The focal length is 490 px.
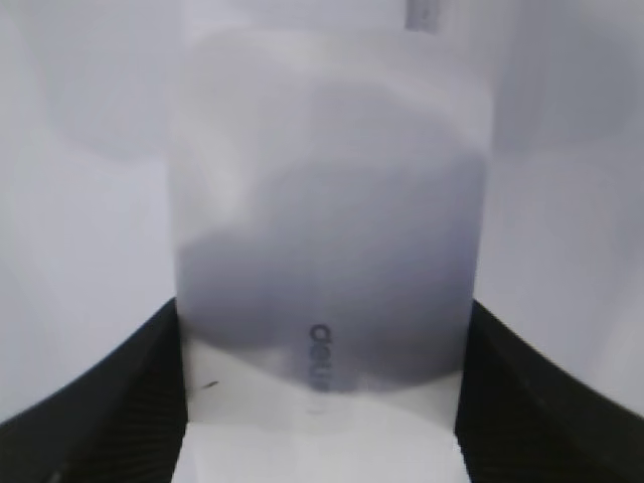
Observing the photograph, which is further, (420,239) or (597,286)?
(597,286)

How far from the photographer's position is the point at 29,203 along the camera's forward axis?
9.55 inches

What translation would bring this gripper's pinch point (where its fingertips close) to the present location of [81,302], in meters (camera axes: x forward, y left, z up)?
(0.131, 0.122, -0.015)

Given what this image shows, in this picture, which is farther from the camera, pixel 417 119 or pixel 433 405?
pixel 433 405

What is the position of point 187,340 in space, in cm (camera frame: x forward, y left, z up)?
(10.6, 2.9, -2.5)

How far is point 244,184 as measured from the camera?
95 millimetres

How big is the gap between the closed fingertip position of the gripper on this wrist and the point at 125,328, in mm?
173

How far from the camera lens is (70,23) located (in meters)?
0.239

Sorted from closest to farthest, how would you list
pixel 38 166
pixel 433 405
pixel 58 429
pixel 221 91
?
1. pixel 58 429
2. pixel 221 91
3. pixel 433 405
4. pixel 38 166

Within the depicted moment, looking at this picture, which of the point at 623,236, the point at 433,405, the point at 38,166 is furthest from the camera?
the point at 623,236

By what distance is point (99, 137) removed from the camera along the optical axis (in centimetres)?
24.6

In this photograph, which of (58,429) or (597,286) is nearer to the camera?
(58,429)

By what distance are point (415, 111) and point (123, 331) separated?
22.0 centimetres

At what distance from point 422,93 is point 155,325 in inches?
2.73

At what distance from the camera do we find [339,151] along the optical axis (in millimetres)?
92

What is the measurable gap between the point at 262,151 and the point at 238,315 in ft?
0.116

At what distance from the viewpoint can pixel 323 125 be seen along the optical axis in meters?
0.091

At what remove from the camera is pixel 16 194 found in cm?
24.1

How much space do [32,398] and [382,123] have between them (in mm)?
250

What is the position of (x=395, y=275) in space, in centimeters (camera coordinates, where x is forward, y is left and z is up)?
(10.0, -1.5, -1.1)

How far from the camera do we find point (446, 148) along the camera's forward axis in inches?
3.68

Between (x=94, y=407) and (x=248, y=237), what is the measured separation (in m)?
0.039

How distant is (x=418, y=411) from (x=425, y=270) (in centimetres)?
3.6

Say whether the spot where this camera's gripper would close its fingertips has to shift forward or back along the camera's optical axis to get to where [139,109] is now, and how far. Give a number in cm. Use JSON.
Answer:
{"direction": "forward", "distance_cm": 12.7}

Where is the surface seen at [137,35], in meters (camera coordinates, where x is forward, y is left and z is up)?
(0.245, 0.092, 0.092)

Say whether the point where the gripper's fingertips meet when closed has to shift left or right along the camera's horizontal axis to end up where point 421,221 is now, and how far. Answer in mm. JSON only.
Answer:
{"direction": "right", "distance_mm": 20}

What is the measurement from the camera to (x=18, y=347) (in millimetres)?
248
